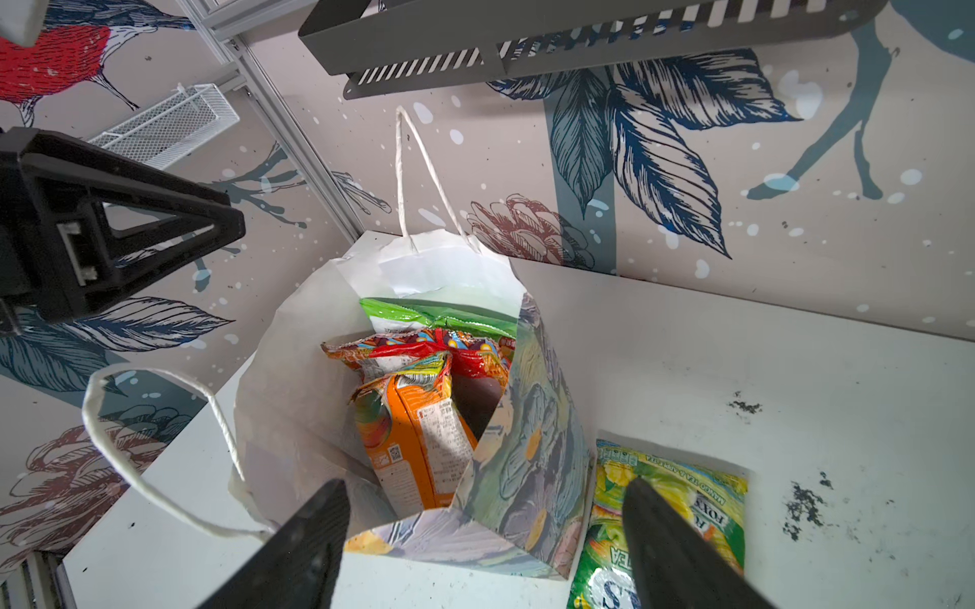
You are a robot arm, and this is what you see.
Suppose the wrist-camera picture is spun 180 degrees. Of the bright green packet located at [394, 313] or the orange-yellow packet located at [418, 438], which ends up closer to the image's bottom?
Answer:
the bright green packet
If the items were numbered upward starting from the bottom of the picture, which of the orange-yellow packet located at [418, 438] or the bright green packet located at [394, 313] gets the larger number?
Answer:
the bright green packet
